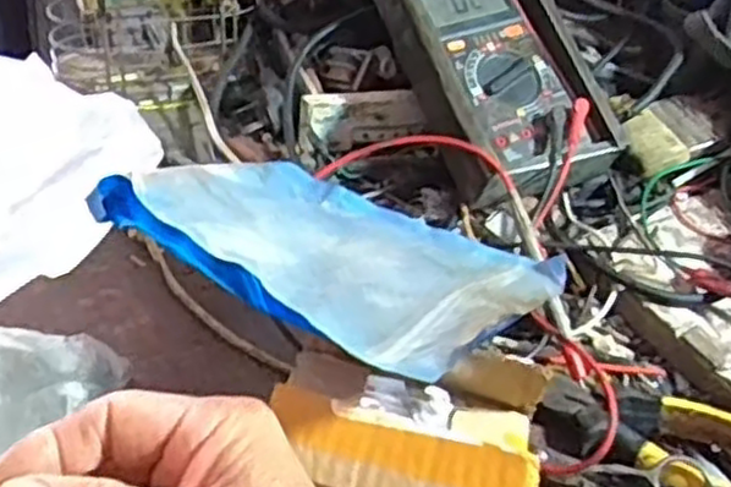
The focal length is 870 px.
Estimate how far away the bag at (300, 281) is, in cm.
42.9
